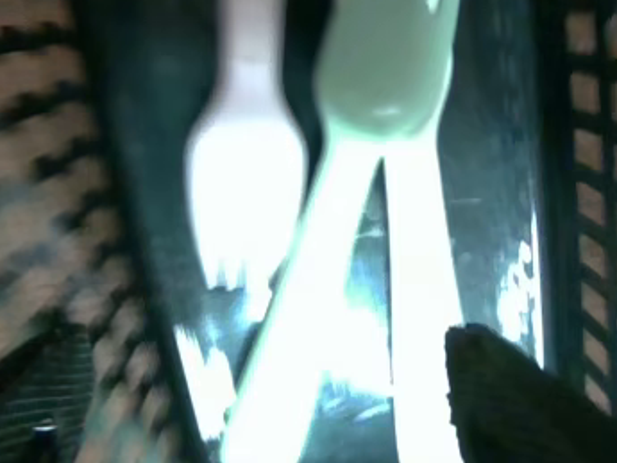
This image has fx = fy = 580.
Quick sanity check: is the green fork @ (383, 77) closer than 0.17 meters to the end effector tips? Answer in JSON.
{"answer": true}
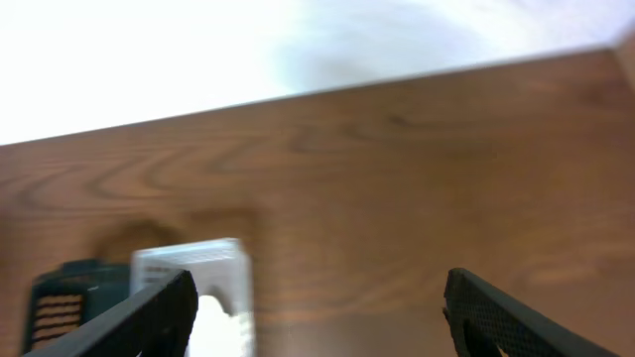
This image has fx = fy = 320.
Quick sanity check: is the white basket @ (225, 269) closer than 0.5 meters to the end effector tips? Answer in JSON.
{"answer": true}
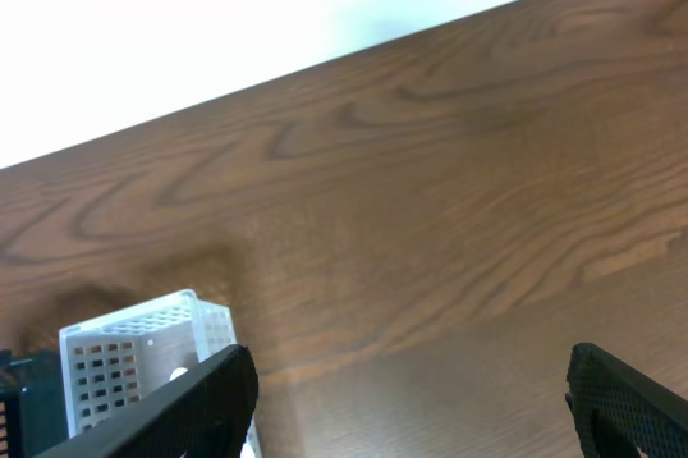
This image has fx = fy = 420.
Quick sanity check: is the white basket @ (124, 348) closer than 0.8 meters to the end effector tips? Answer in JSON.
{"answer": true}
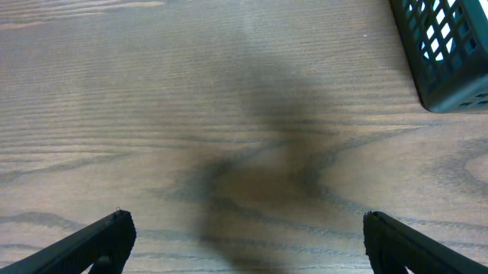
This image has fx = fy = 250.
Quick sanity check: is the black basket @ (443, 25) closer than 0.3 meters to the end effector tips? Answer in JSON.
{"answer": true}
